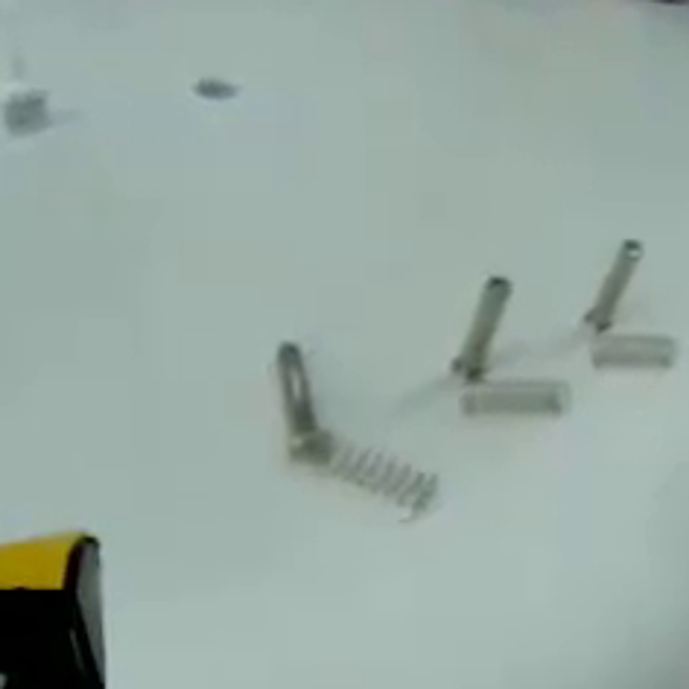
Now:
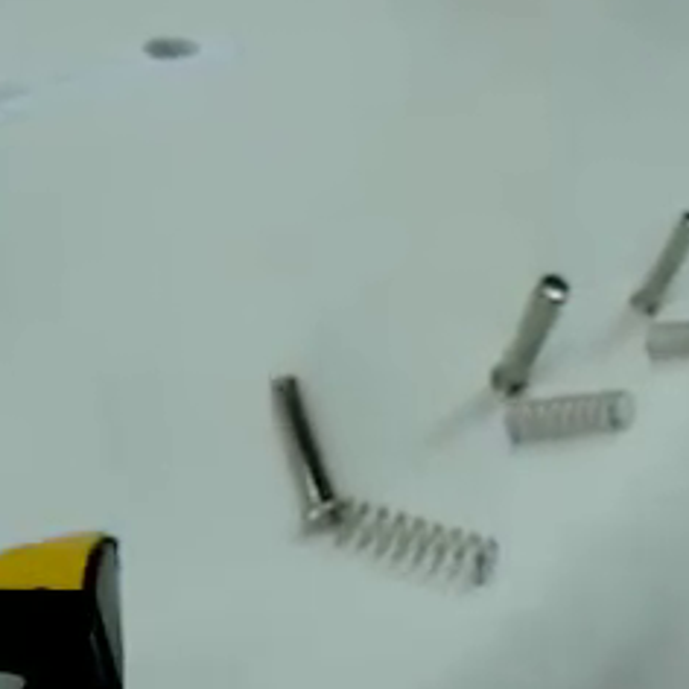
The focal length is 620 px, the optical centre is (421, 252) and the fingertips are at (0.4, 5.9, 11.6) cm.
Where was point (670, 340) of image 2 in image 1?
[614, 351]
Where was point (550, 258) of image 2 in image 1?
[504, 266]
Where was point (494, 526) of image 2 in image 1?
[441, 469]
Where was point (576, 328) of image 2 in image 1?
[529, 333]
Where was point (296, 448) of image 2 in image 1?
[290, 395]
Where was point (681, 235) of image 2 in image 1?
[624, 260]
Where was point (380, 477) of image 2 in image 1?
[355, 424]
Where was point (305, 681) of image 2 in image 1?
[275, 566]
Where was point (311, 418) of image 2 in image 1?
[305, 375]
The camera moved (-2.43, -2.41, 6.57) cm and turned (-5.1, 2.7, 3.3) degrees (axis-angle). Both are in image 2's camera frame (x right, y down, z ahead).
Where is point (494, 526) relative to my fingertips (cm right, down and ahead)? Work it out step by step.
Same point in image 1: (441, 469)
Lens distortion: too large to triangulate
Depth ≈ 20.0 cm
Right of the camera ≈ 2.6 cm
Down from the camera ≈ 9.5 cm
Offset = (right, down, depth) − fingertips = (2.6, 9.5, 20.0) − (0.4, 5.9, 11.6) = (2.2, 3.6, 8.4) cm
Between the fingers? no
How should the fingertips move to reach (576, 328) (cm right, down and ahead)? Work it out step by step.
Same point in image 1: (529, 333)
Lens distortion: small
With the camera's turn undone = (529, 333) rotated by (5.1, -2.7, -3.3) degrees = (501, 272)
Parallax in x = 501 − 576 = -75 px
Pixels from centre = 501 − 421 = 80 px
Depth = (focal length × move right − pixels from centre × move ahead) / parallax = (620 × (-2.43) − 80 × 6.57) / (-75) = (-1506.6 − 525.6) / (-75) = -2032.2 / (-75) = 27.1 cm
Right of the camera ≈ 7.0 cm
Down from the camera ≈ 3.4 cm
Offset = (right, down, depth) − fingertips = (7.0, 3.4, 27.1) − (0.4, 5.9, 11.6) = (6.6, -2.5, 15.5) cm
Between the fingers? no
